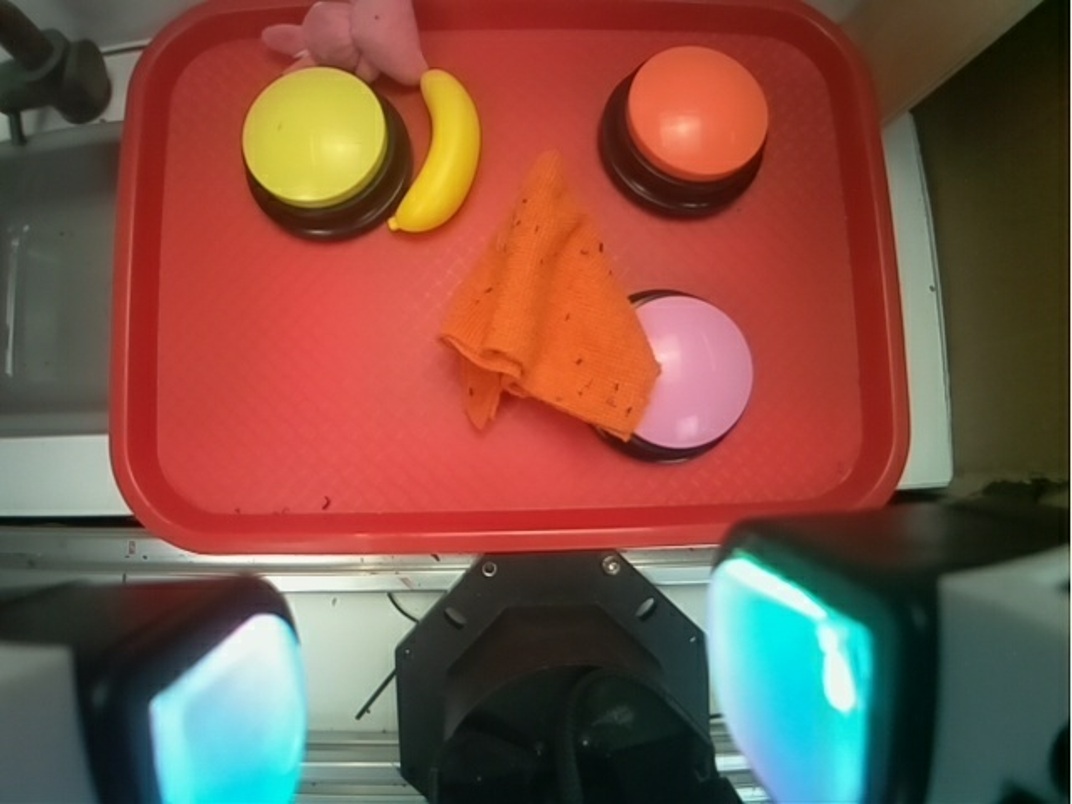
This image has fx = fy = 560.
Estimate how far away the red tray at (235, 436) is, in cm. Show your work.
Actual size ≈ 40.5 cm
Opposite edges: (114, 277), (896, 277)
Size in pixels = 896 − 114 = 782 px
Distance from the camera = focal length × actual size / size in pixels = 560 × 40.5 / 782 = 29.0 cm
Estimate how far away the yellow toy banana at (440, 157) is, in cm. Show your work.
Actual size ≈ 8.3 cm
Opposite edges: (424, 232), (458, 82)
Size in pixels = √((458 − 424)² + (232 − 82)²) = 154 px
Distance from the camera = focal length × actual size / size in pixels = 560 × 8.3 / 154 = 30.2 cm
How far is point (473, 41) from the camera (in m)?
0.30
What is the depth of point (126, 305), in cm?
27.5
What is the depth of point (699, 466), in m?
0.28
